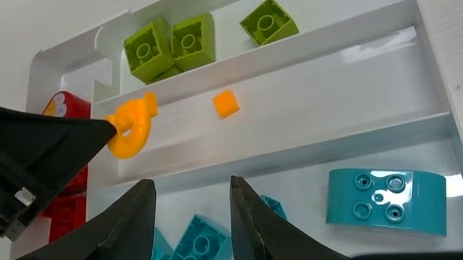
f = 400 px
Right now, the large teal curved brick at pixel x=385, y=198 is 118 millimetres from the gripper tips.
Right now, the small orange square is 172 millimetres from the gripper tips.
